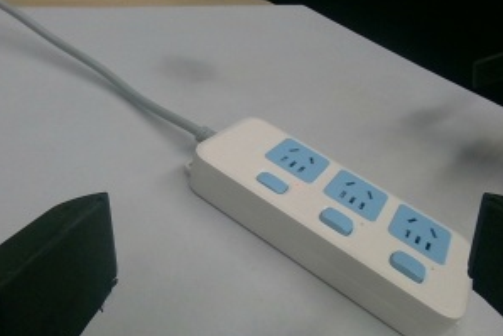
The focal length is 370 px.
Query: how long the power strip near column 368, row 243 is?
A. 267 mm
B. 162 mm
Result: B
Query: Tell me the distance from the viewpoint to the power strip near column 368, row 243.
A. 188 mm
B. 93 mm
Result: A
